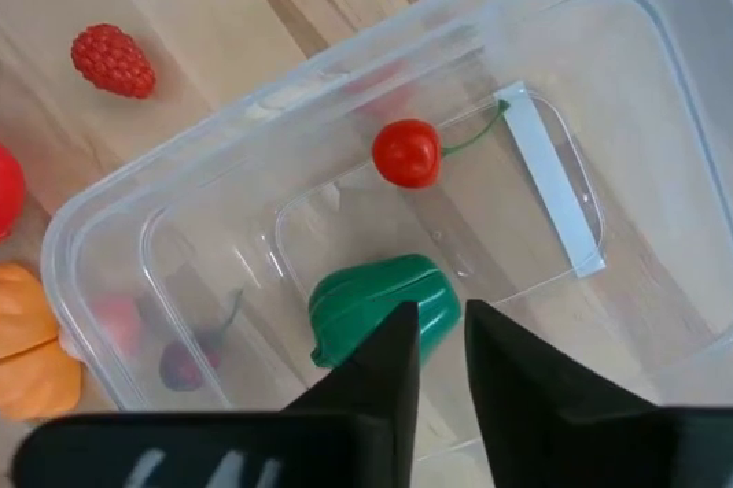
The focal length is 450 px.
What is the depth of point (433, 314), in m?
0.156
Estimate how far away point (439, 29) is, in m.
0.172
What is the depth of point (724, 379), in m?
0.199
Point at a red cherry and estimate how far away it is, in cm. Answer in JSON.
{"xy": [406, 151], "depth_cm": 15.8}
